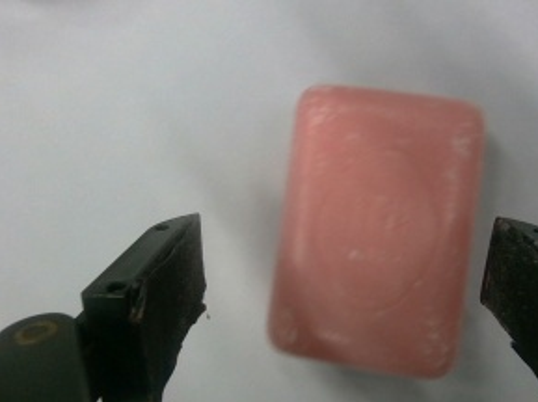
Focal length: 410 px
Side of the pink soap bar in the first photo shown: right.
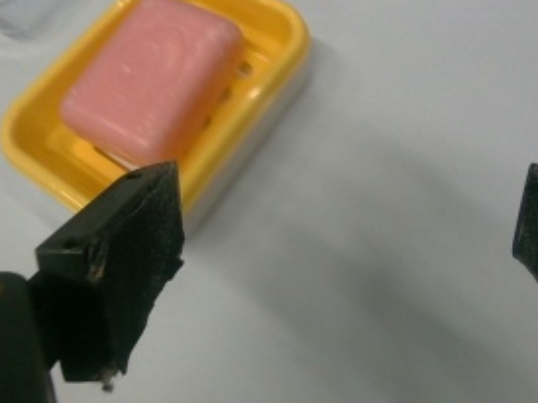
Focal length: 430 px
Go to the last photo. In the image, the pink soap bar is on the left.
